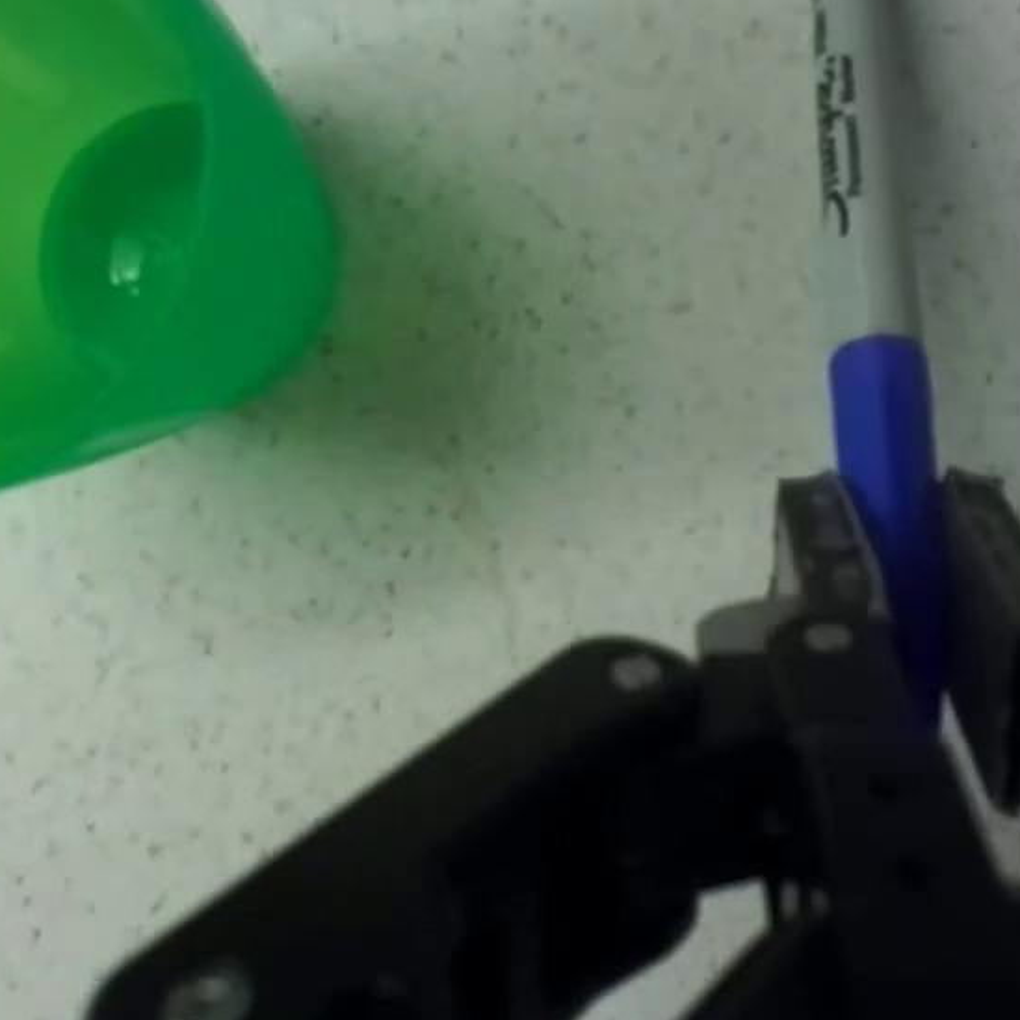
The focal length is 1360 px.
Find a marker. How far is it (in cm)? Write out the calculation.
Location: (881, 398)
Edges: (820, 290), (914, 282)
Apparent span = √((914 - 820)² + (290 - 282)²) = 94 px
Actual span ≈ 1.2 cm
Distance = focal length × actual span / apparent span = 1360 × 1.2 / 94 = 17.4 cm
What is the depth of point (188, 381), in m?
0.16
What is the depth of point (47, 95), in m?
0.21
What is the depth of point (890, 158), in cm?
18.6
